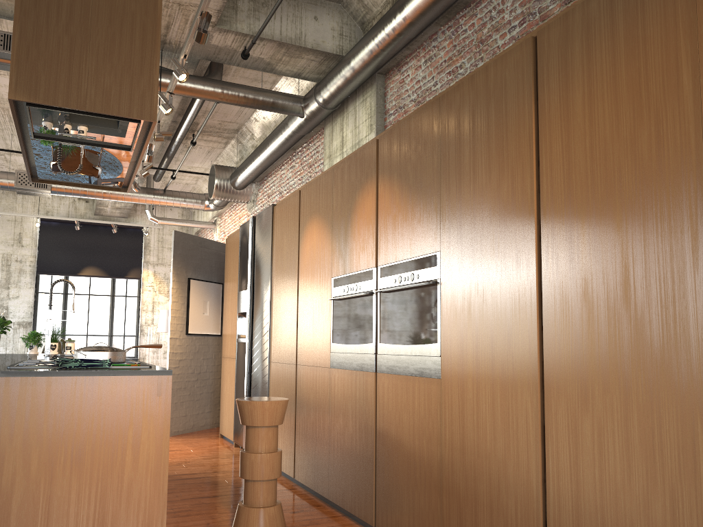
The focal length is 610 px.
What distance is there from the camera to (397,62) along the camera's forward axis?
6.38 meters

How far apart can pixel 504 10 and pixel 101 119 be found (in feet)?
10.9

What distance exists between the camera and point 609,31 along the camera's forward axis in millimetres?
2676

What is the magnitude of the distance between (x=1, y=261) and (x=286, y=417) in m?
11.7

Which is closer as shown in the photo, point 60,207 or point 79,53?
point 79,53

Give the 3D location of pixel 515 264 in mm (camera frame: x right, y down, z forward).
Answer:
(852, -97, 3165)

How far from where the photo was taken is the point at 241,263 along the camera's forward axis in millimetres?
8321

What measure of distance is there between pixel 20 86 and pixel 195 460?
5358 mm

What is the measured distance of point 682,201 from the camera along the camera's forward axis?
2309mm

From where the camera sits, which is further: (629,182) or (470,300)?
(470,300)

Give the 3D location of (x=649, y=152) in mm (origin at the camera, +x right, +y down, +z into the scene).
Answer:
(1202, -526, 2452)

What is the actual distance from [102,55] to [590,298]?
2.60 metres

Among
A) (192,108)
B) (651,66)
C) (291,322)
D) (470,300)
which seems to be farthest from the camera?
(192,108)

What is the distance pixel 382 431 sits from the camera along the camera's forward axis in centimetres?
440

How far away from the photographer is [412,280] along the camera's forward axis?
13.5 feet

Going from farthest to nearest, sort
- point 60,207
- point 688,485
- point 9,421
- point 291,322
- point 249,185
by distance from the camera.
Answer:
point 60,207 > point 249,185 > point 291,322 > point 9,421 > point 688,485

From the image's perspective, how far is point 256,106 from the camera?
735cm

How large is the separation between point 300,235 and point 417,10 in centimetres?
237

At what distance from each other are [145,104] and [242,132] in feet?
27.1

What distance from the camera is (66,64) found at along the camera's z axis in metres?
2.94

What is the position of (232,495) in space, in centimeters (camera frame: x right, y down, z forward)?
(-110, 196, 559)

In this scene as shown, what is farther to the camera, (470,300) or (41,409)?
(470,300)

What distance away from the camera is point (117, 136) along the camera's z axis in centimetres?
337
